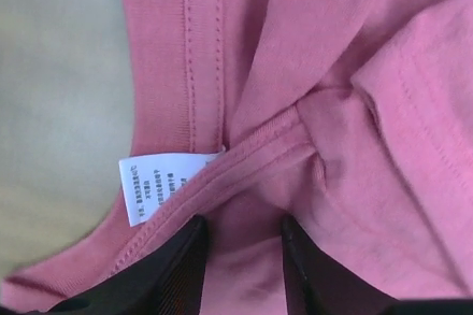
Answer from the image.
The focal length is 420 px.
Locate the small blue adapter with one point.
This image doesn't seem to have a small blue adapter in it.

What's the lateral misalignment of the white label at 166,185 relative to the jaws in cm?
Left by 2.6 centimeters

